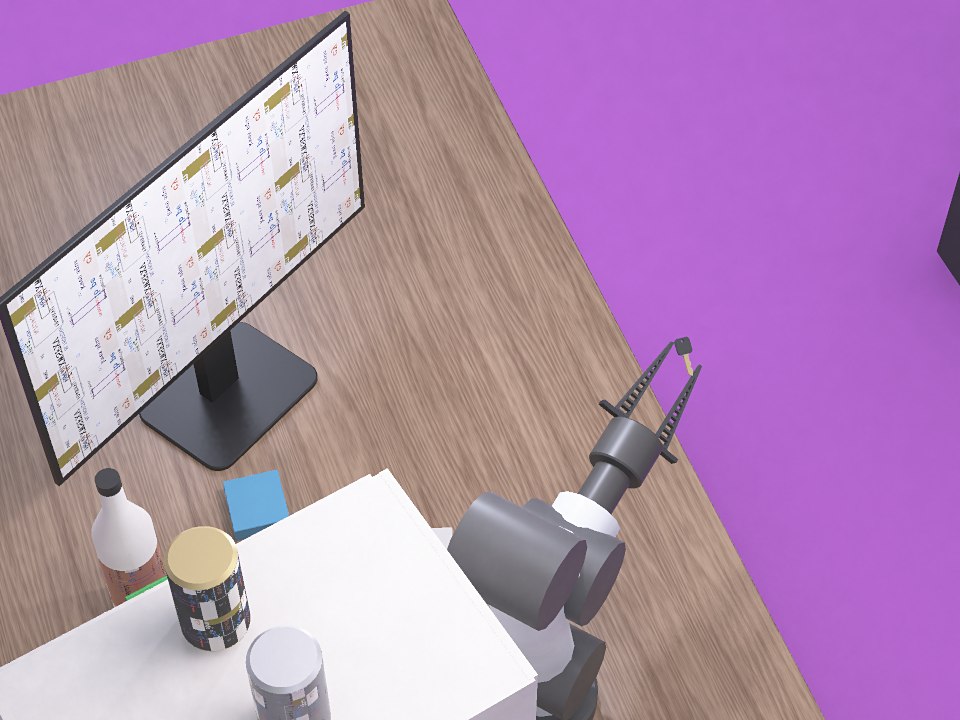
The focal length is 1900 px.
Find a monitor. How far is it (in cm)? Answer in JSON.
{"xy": [194, 275], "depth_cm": 245.2}
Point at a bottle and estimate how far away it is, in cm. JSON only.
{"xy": [124, 540], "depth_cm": 231.9}
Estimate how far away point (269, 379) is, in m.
2.708
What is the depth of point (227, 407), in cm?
267.9
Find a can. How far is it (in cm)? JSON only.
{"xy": [287, 675], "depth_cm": 162.1}
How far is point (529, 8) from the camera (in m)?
4.465
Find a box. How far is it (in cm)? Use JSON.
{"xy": [255, 503], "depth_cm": 256.5}
